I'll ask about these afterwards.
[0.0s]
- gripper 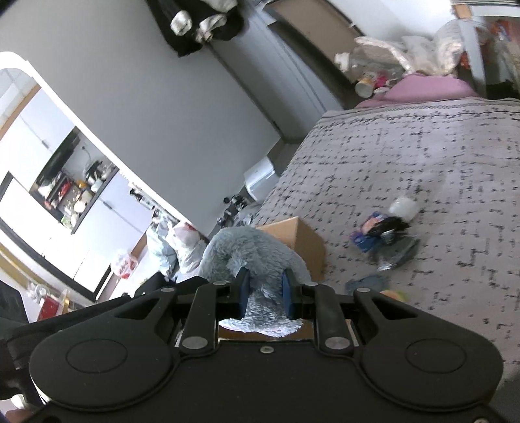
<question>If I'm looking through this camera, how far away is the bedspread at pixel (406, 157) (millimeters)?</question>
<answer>406 mm.</answer>
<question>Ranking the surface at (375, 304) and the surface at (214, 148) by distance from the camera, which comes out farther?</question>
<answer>The surface at (214, 148).</answer>
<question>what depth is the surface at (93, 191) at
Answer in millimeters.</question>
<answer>1991 mm.</answer>
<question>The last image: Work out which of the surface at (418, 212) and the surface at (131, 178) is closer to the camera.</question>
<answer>The surface at (418, 212).</answer>
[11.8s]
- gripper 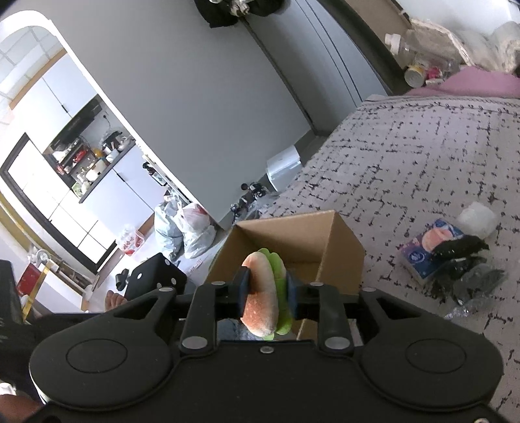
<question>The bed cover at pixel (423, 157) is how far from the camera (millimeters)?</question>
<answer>315 mm.</answer>
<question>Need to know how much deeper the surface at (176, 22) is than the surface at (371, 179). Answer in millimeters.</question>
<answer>573 mm.</answer>
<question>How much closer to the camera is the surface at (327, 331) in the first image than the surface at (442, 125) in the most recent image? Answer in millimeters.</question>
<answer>259 mm.</answer>
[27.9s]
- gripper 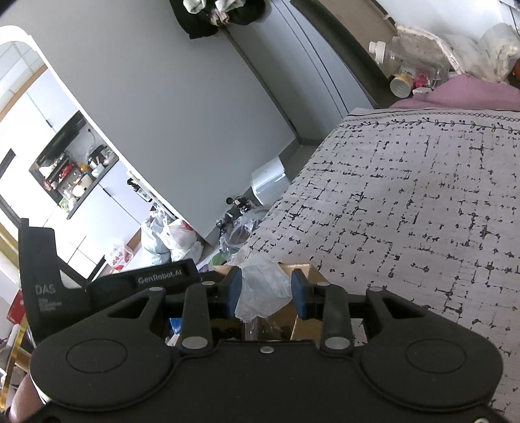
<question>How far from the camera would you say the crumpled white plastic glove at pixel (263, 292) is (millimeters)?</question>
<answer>143 mm.</answer>
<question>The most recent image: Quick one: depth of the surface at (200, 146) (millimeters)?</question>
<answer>1245 mm.</answer>
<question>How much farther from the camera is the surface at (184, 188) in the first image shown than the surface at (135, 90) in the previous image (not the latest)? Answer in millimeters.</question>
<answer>403 mm.</answer>
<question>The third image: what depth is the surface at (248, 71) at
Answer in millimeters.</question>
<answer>1296 mm.</answer>
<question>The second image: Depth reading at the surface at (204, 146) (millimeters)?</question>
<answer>1249 mm.</answer>
